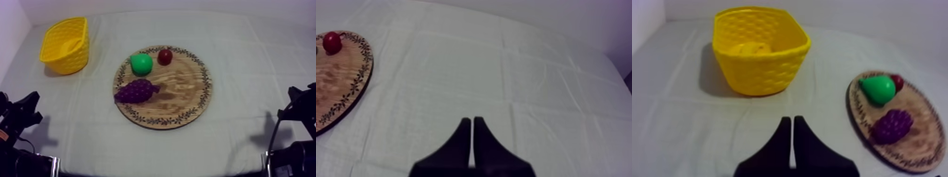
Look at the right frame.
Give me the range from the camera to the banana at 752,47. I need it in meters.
The depth is 0.512 m.
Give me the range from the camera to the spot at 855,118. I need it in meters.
The depth is 0.366 m.
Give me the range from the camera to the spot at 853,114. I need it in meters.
The depth is 0.389 m.
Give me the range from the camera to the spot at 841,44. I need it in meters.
The depth is 0.645 m.
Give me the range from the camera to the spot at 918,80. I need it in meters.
The depth is 0.562 m.
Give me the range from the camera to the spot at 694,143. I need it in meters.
The depth is 0.278 m.
